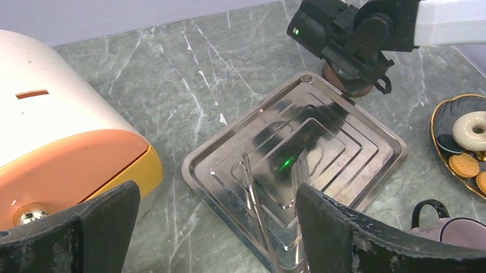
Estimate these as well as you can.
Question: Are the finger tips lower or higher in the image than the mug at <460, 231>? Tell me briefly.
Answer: In the image, the finger tips appear higher than the mug at <460, 231>.

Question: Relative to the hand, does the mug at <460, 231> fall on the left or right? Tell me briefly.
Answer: Right.

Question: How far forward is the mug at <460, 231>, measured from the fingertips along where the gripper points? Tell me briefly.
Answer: About 0.072 m.

